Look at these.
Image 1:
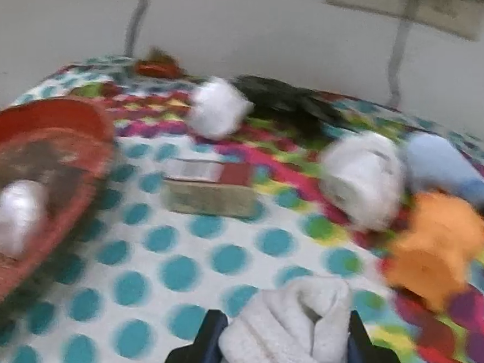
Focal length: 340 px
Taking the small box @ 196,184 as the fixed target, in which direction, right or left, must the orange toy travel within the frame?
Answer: Left.
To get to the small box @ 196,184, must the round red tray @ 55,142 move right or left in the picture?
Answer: Right.
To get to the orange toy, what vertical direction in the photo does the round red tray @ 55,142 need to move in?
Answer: Down.
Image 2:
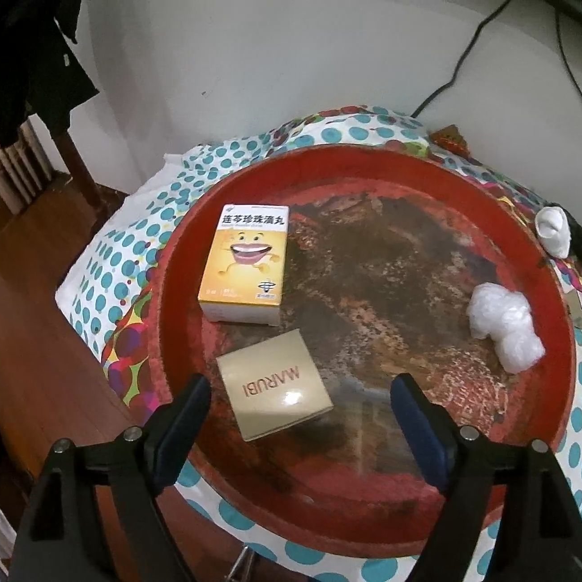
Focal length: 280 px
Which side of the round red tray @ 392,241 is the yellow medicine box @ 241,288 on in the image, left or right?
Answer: Left.
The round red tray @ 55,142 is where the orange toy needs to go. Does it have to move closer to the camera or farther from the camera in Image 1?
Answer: Farther.
